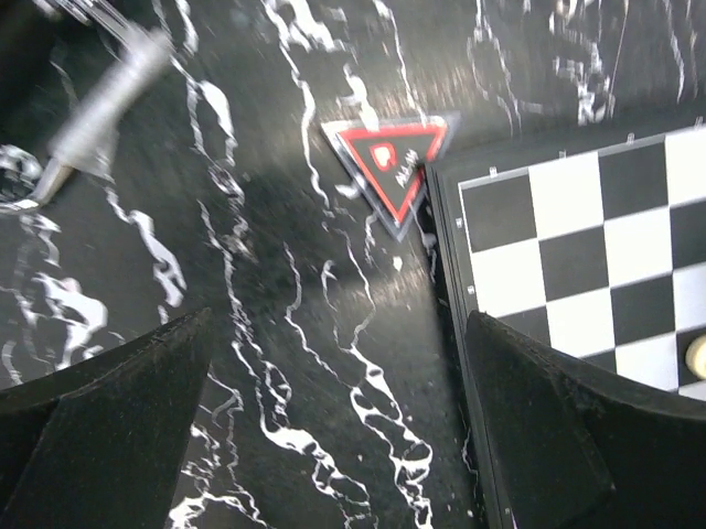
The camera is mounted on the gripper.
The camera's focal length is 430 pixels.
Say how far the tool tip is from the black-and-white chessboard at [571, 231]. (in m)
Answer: 0.142 metres
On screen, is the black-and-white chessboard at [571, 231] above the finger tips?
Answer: yes
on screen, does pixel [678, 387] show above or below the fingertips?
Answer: below
